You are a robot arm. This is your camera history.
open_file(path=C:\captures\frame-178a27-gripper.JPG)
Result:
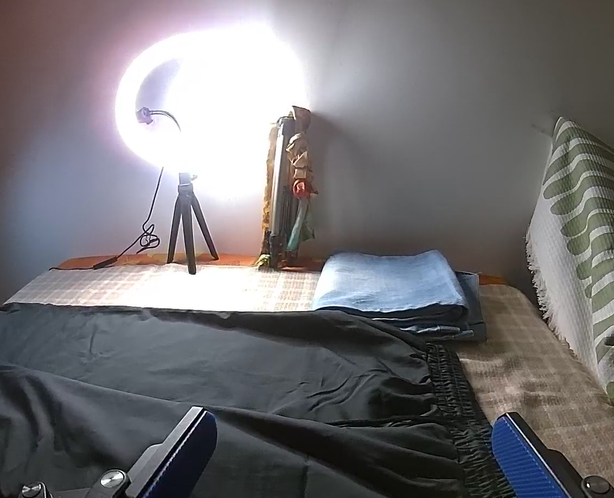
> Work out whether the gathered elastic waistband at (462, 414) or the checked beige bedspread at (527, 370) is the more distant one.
checked beige bedspread
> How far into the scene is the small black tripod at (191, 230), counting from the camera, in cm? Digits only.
64.9
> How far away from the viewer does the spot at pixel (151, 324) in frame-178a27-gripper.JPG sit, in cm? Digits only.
45.0
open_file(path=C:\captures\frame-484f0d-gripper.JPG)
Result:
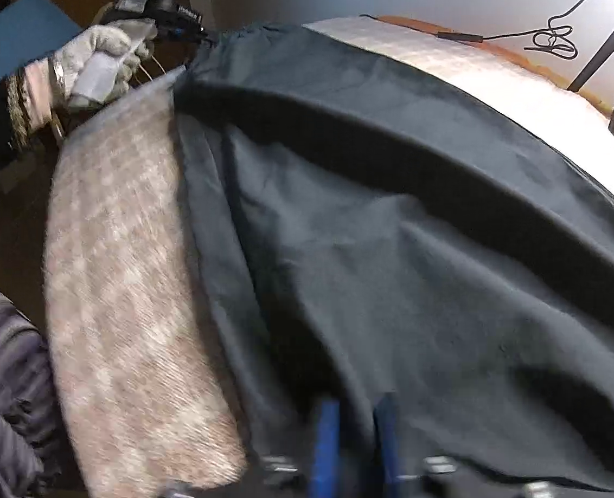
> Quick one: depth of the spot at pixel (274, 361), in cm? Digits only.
12.5
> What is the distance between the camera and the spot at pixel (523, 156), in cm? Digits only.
18.4
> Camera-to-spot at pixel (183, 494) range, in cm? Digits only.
5.9
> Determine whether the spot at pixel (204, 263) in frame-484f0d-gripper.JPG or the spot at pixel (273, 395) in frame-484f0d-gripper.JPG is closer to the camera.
spot at pixel (273, 395) in frame-484f0d-gripper.JPG
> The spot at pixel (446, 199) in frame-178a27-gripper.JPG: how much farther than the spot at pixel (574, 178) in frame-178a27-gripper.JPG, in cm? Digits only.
17.9
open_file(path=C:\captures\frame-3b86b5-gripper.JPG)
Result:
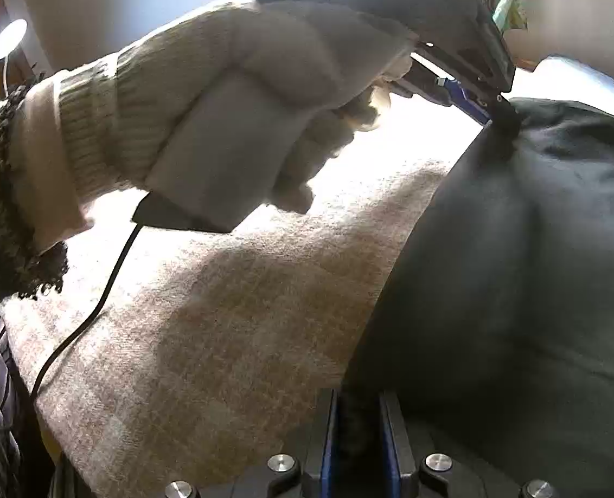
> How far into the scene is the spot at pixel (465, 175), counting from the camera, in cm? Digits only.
15.7
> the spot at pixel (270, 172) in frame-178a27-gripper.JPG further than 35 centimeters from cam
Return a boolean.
True
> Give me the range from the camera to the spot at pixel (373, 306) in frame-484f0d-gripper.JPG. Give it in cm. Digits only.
12.7
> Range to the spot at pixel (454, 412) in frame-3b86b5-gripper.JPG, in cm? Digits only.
9.6
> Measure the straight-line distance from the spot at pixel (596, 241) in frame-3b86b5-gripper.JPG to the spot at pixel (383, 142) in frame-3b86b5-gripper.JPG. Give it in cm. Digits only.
15.4
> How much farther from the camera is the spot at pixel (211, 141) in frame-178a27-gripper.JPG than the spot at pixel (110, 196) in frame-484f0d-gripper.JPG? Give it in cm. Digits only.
41.9
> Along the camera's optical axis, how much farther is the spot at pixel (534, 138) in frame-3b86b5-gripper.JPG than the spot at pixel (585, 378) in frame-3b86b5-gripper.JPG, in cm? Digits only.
8.0
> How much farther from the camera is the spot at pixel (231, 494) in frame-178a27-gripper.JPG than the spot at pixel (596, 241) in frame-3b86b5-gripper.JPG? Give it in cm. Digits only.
9.5
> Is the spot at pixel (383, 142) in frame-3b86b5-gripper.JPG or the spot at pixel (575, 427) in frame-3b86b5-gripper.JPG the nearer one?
spot at pixel (575, 427) in frame-3b86b5-gripper.JPG
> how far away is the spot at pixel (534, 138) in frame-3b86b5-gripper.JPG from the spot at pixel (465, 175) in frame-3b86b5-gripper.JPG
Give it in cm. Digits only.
6.9
